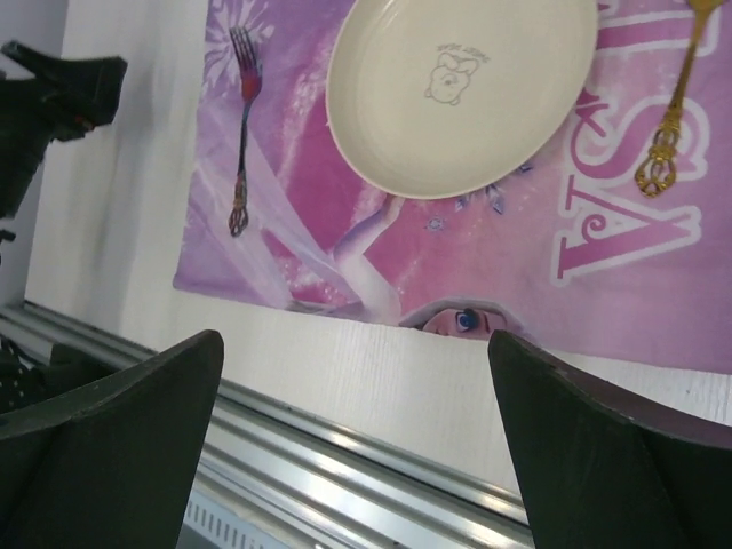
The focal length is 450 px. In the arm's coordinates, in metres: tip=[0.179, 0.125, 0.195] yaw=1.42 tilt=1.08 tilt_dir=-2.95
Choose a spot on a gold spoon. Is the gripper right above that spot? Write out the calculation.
Gold spoon: pixel (654, 176)
Where the gripper would land: (499, 335)
Offset right in the picture ≈ 0.096 m
Offset up in the picture ≈ 0.095 m
Picture right, in the arm's axes = (cos(yaw), sin(yaw)) = (cos(1.42), sin(1.42)) = (0.150, 0.989)
Picture up, in the arm's axes = (-sin(yaw), cos(yaw)) = (-0.989, 0.150)
Move = offset right × picture right + offset up × picture up = 0.096 × (0.150, 0.989) + 0.095 × (-0.989, 0.150) = (-0.080, 0.109) m
Goal = tip + move = (0.179, 0.125) + (-0.080, 0.109) = (0.099, 0.234) m
Distance to move = √((-0.080)² + 0.109²) = 0.135 m
Lined up (within 0.02 m)? 0.135 ≥ 0.02, so no
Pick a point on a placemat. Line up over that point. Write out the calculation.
Placemat: pixel (557, 256)
Where the gripper would land: (499, 335)
Offset right in the picture ≈ 0.040 m
Offset up in the picture ≈ 0.052 m
Picture right, in the arm's axes = (cos(yaw), sin(yaw)) = (cos(1.42), sin(1.42)) = (0.150, 0.989)
Picture up, in the arm's axes = (-sin(yaw), cos(yaw)) = (-0.989, 0.150)
Move = offset right × picture right + offset up × picture up = 0.040 × (0.150, 0.989) + 0.052 × (-0.989, 0.150) = (-0.045, 0.047) m
Goal = tip + move = (0.179, 0.125) + (-0.045, 0.047) = (0.134, 0.172) m
Distance to move = √((-0.045)² + 0.047²) = 0.065 m
Already lined up (within 0.02 m)? 0.065 ≥ 0.02, so no
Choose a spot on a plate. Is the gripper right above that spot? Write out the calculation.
Plate: pixel (448, 90)
Where the gripper would land: (499, 335)
Offset right in the picture ≈ -0.029 m
Offset up in the picture ≈ 0.181 m
Picture right, in the arm's axes = (cos(yaw), sin(yaw)) = (cos(1.42), sin(1.42)) = (0.150, 0.989)
Picture up, in the arm's axes = (-sin(yaw), cos(yaw)) = (-0.989, 0.150)
Move = offset right × picture right + offset up × picture up = -0.029 × (0.150, 0.989) + 0.181 × (-0.989, 0.150) = (-0.183, -0.002) m
Goal = tip + move = (0.179, 0.125) + (-0.183, -0.002) = (-0.004, 0.123) m
Distance to move = √((-0.183)² + (-0.002)²) = 0.183 m
Lined up (within 0.02 m)? 0.183 ≥ 0.02, so no
